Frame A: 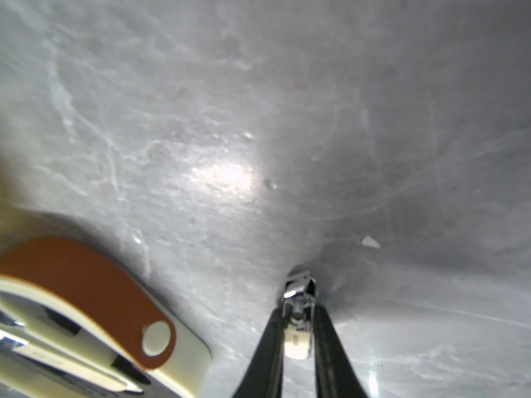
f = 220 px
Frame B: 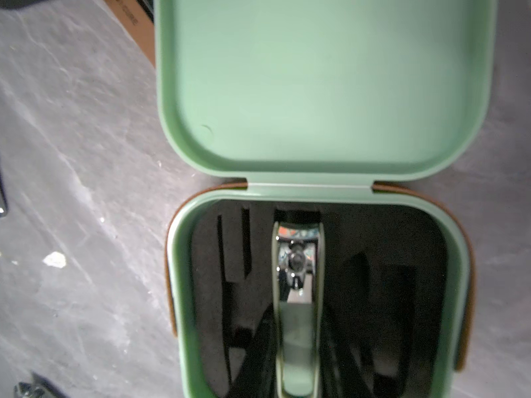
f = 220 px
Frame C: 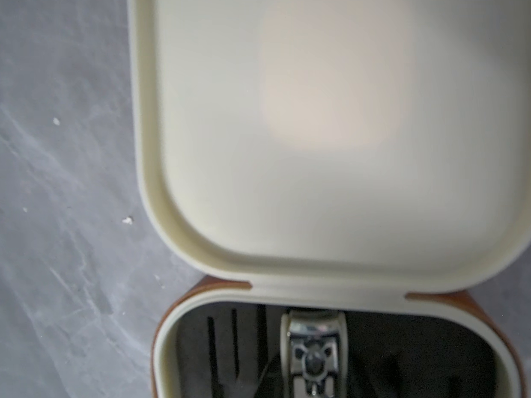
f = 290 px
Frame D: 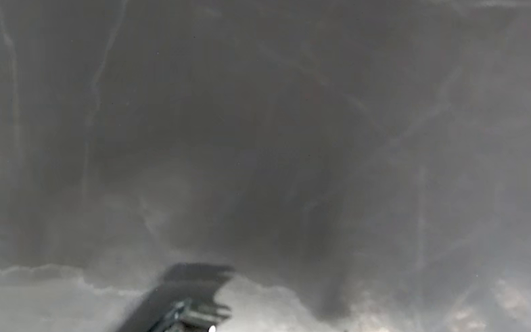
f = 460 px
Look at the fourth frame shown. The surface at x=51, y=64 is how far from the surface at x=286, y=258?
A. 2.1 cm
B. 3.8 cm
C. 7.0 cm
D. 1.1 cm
C
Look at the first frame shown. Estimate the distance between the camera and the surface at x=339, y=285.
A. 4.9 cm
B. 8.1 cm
B
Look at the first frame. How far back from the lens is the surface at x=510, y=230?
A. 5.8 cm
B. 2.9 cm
A
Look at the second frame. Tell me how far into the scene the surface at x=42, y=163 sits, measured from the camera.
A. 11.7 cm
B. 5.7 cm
A
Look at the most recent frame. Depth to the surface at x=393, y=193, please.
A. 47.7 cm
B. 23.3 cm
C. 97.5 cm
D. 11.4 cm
D
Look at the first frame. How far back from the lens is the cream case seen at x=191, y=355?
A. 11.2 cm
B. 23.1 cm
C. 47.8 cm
A
